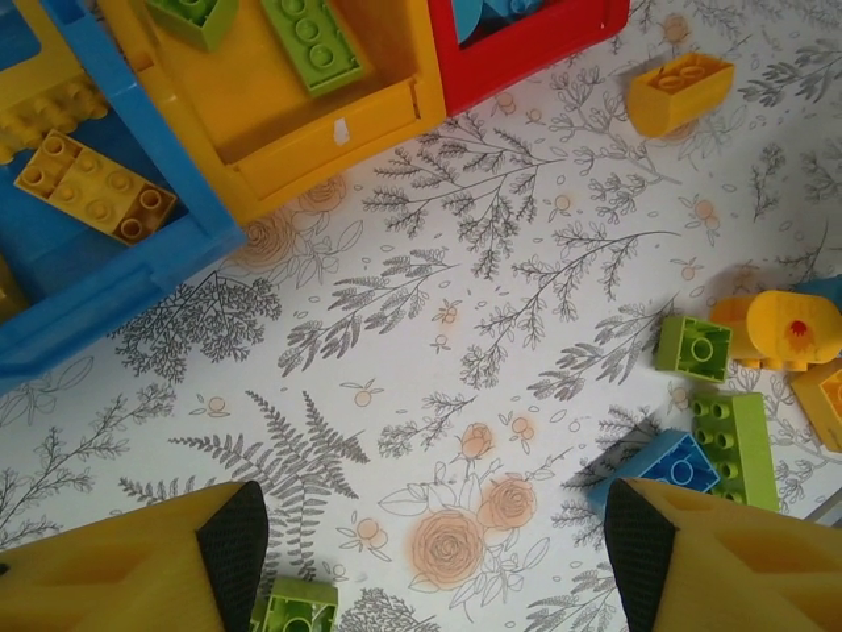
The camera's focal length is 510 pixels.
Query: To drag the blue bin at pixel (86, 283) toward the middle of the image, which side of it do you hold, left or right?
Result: right
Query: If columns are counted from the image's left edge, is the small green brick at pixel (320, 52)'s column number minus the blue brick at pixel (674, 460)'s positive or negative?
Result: negative
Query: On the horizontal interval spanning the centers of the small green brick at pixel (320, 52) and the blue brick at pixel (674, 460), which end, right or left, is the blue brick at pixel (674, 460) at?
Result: right
